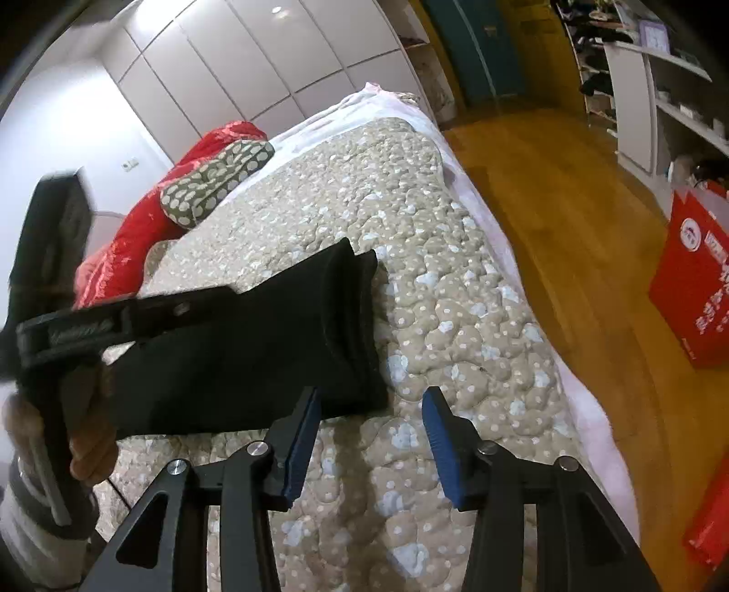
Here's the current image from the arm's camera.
* **the pants at (255, 346) compared to the spot at pixel (365, 401), nearer:** The spot at pixel (365, 401)
* **larger camera distance the spot at pixel (364, 217) or the spot at pixel (380, 356):** The spot at pixel (364, 217)
* **Euclidean distance the spot at pixel (425, 264) to the pants at (255, 346):** 13.2 cm
